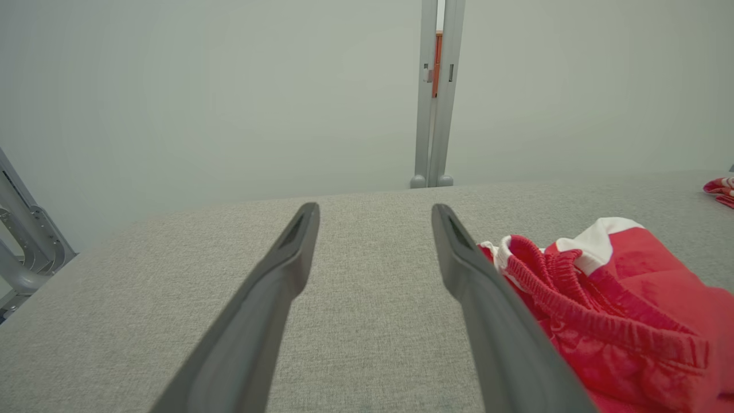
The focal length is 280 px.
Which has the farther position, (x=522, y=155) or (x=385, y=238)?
(x=522, y=155)

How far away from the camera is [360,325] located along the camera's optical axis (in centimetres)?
21.3

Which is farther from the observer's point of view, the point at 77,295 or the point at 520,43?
the point at 520,43

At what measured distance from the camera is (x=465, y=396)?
16.9cm

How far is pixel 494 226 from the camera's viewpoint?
311 mm

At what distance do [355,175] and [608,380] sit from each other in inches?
23.88

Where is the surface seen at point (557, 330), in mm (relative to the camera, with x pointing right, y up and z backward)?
(115, -81, -166)

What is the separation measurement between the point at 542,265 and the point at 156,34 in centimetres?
71.9

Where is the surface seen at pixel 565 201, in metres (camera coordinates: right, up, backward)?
(0.256, -0.005, -0.357)

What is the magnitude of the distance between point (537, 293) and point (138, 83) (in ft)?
2.49

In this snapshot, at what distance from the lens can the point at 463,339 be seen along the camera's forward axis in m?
0.20

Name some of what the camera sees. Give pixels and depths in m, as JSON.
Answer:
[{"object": "grey metal post", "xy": [444, 103], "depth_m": 0.626}, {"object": "garment", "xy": [630, 304], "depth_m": 0.162}]

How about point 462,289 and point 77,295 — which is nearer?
point 462,289

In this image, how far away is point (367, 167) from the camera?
2.293 ft

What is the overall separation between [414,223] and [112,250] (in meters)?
0.35

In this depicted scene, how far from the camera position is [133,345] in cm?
20.7

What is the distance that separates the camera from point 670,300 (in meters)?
0.16

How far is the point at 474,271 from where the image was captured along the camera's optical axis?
0.08 m
